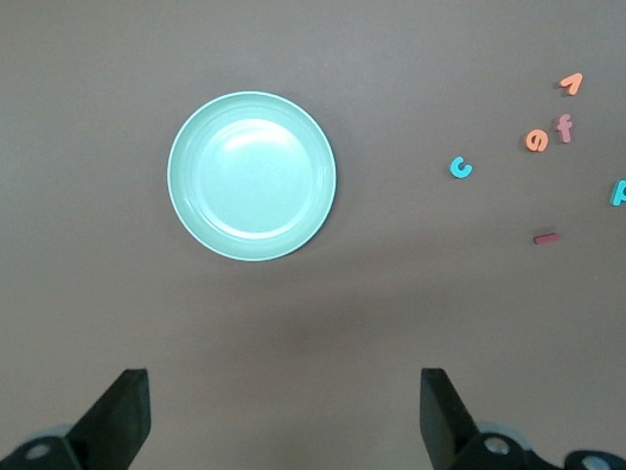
1. relative position of the pale mint-green round plate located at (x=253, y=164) wrt fingertips in gripper coords
[a] left by 6.5 cm; down by 7.6 cm; forward by 39.6 cm [b] right by 6.5 cm; up by 7.6 cm; forward by 39.6 cm [c] right by 6.5 cm; down by 7.6 cm; forward by 39.6 cm [d] left by 6.5 cm; up by 7.6 cm; forward by 39.6 cm
[d] left by 6.5 cm; up by 7.6 cm; forward by 39.6 cm
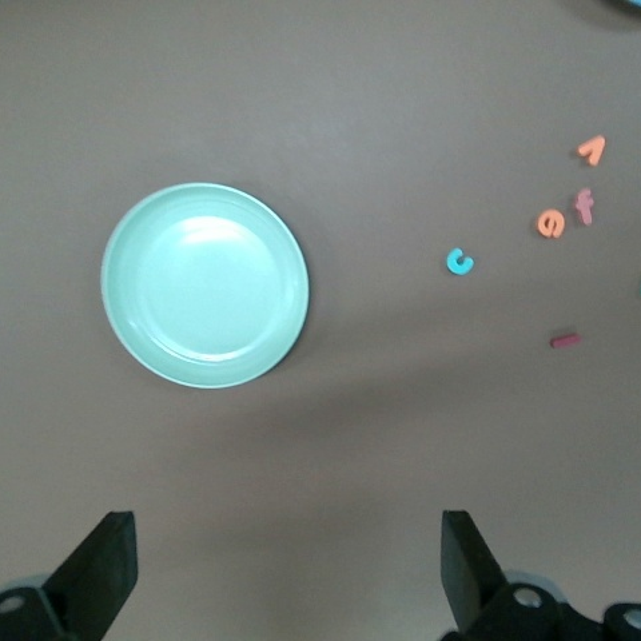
2. relative position of the pale mint-green round plate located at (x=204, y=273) wrt fingertips in gripper coords
[a] left by 10.7 cm; up by 8.4 cm; forward by 35.5 cm [b] right by 10.7 cm; down by 8.4 cm; forward by 35.5 cm [c] right by 10.7 cm; up by 8.4 cm; forward by 35.5 cm [d] left by 10.7 cm; down by 8.4 cm; forward by 35.5 cm
[a] left by 10.7 cm; up by 8.4 cm; forward by 35.5 cm
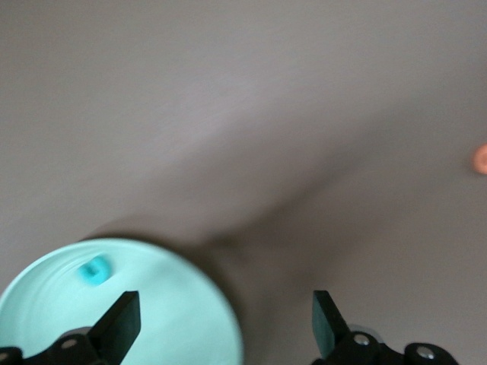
3. relative position of the pale mint-green round plate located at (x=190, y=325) wrt fingertips in gripper coords
[a] right by 3.7 cm; down by 6.3 cm; forward by 7.9 cm [b] left by 3.7 cm; up by 6.3 cm; forward by 7.9 cm [c] right by 3.7 cm; up by 6.3 cm; forward by 7.9 cm [d] left by 3.7 cm; down by 6.3 cm; forward by 7.9 cm
[d] left by 3.7 cm; down by 6.3 cm; forward by 7.9 cm
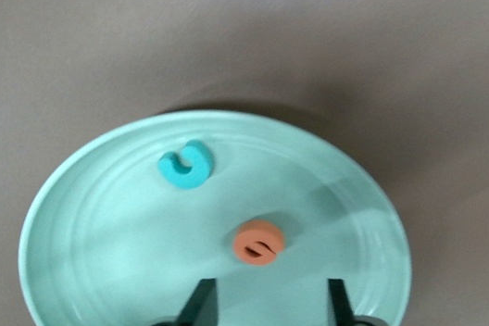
4. relative position of the pale mint-green round plate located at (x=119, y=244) wrt fingertips in gripper coords
[a] right by 8.4 cm; up by 1.4 cm; forward by 3.0 cm [b] left by 8.4 cm; up by 1.4 cm; forward by 3.0 cm
[b] left by 8.4 cm; up by 1.4 cm; forward by 3.0 cm
